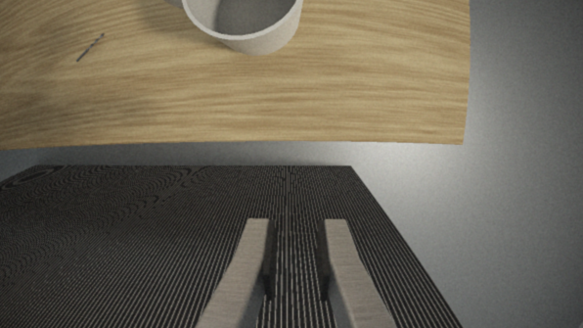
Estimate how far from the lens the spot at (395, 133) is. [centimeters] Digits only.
29.9

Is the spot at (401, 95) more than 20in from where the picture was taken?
No

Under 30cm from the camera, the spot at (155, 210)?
No

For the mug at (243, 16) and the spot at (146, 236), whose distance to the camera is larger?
spot at (146, 236)

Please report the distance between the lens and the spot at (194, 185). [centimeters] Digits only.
79.2

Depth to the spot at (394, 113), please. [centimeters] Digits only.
29.1

